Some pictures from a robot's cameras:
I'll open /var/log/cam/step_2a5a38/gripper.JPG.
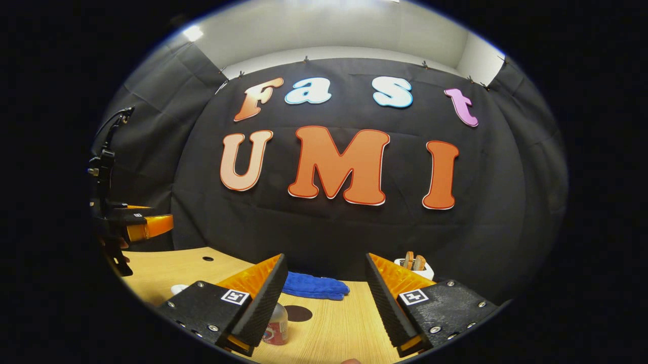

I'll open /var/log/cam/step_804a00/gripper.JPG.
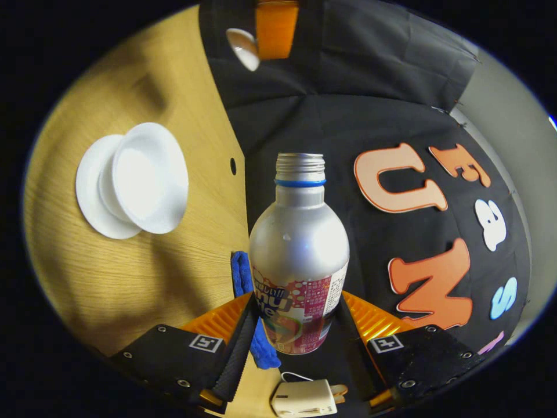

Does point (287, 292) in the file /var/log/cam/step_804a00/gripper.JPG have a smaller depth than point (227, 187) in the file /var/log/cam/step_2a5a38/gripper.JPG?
Yes.
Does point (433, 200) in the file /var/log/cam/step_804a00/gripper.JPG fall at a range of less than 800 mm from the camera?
Yes.
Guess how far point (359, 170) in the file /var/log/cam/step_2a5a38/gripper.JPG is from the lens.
About 559 mm.
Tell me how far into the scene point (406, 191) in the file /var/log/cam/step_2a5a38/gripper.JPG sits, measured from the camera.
About 513 mm.
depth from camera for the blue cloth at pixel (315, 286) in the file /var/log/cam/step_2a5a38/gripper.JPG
About 470 mm.
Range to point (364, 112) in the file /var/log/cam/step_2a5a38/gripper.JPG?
About 598 mm.
